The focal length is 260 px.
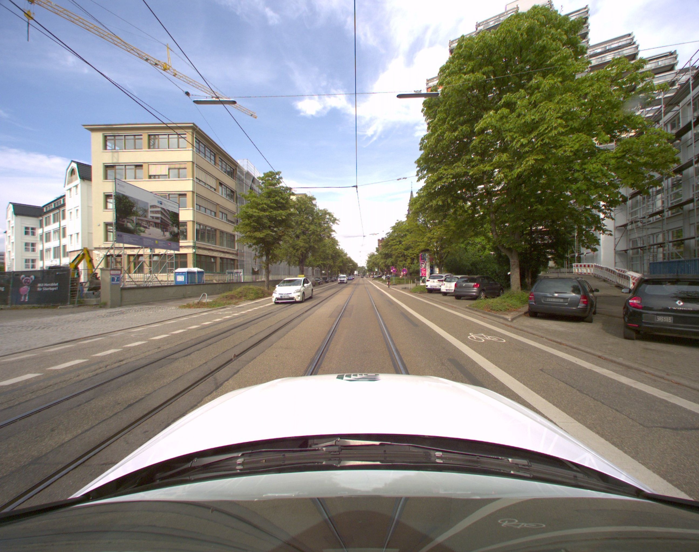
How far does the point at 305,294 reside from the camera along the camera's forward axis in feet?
52.9

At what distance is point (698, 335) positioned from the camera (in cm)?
530

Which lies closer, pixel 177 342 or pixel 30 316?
pixel 177 342

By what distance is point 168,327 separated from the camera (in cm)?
853

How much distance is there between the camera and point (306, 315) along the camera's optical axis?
10178 mm

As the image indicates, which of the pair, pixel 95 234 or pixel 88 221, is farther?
pixel 88 221

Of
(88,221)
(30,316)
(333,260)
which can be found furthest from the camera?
(333,260)

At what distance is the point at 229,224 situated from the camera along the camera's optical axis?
4320 centimetres

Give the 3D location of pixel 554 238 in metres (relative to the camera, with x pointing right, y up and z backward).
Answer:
(12.63, 2.25, -16.53)

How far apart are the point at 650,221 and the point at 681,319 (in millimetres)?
20671

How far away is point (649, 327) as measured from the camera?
571cm

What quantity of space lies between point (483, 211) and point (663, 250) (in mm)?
12569

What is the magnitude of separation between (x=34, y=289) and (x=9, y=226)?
91056mm

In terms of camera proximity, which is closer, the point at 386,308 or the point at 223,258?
the point at 386,308

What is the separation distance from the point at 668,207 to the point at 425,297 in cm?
1511

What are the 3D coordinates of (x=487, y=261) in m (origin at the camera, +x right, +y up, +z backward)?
(13.72, 1.36, -26.94)

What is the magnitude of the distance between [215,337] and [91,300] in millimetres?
13329

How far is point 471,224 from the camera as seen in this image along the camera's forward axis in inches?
656

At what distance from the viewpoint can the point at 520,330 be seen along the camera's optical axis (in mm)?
7322

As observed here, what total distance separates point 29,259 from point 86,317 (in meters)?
88.8

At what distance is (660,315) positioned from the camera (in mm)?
5614

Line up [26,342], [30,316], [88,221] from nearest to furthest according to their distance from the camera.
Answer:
[26,342]
[30,316]
[88,221]

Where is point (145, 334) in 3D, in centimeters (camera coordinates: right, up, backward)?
(-587, -166, -735)
